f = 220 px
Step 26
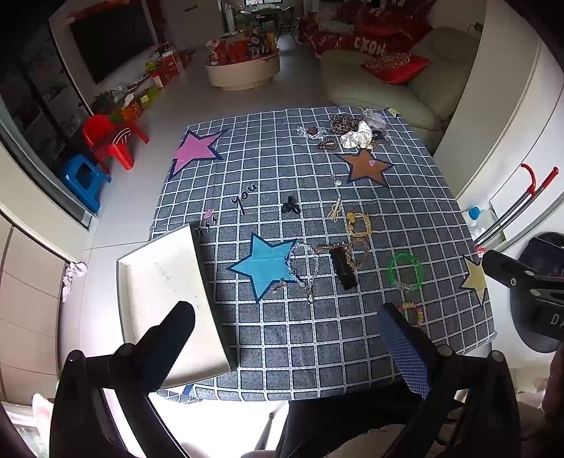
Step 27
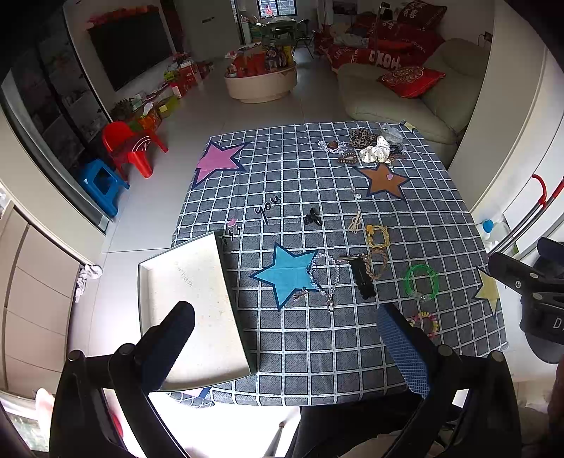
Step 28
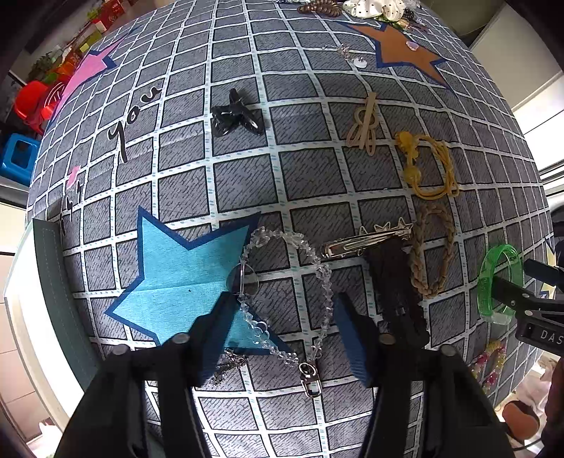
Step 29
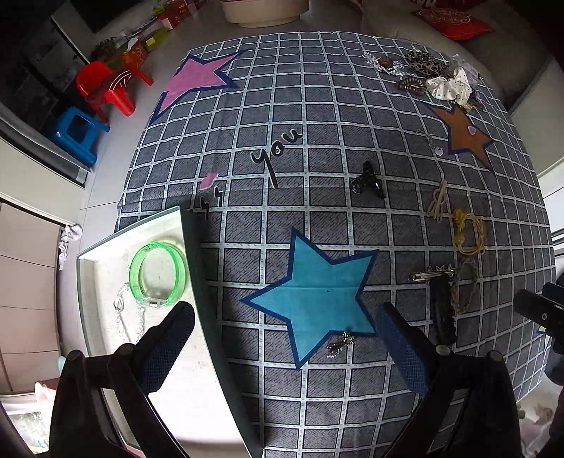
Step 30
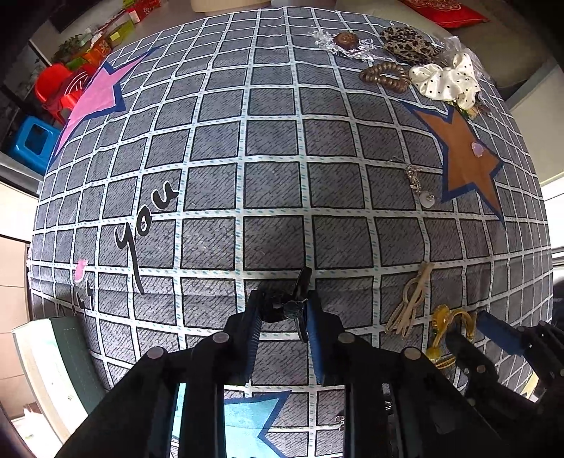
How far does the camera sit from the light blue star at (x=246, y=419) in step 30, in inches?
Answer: Around 4.4 inches
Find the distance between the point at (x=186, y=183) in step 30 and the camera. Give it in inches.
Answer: Around 5.4 inches
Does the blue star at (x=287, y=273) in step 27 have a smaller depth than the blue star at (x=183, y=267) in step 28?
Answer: Nope
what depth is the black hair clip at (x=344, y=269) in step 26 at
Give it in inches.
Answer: Around 14.5 inches
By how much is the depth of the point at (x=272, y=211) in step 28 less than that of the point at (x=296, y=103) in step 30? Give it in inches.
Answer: 0.9 inches
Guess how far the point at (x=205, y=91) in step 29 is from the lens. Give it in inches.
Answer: Around 10.8 inches
